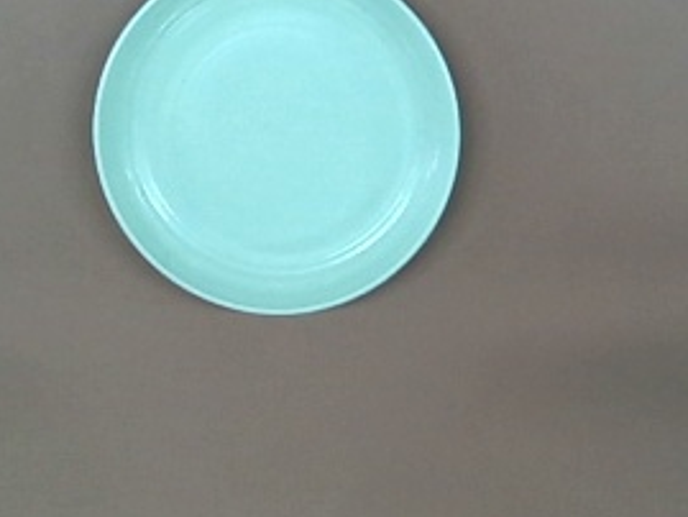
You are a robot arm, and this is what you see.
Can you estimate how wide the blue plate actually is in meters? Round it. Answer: Close to 0.20 meters.
